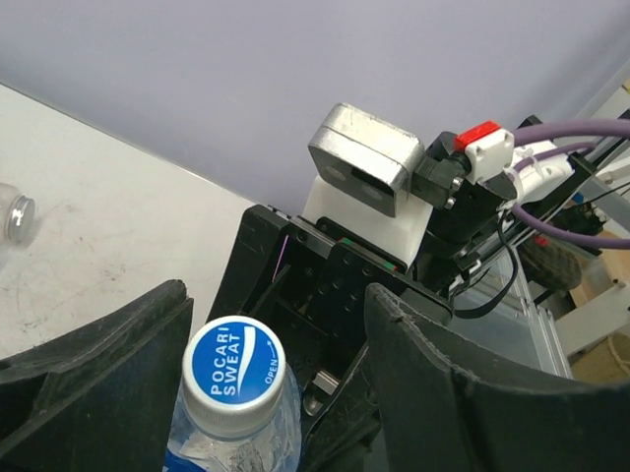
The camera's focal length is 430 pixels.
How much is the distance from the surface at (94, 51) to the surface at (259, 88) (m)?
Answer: about 0.273 metres
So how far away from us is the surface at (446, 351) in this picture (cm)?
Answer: about 8.6 centimetres
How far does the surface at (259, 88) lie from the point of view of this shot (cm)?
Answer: about 67.9 centimetres
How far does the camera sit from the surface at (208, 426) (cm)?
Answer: about 11.1 centimetres
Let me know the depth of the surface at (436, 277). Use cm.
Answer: about 30.9 centimetres
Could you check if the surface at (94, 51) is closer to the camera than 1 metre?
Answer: yes
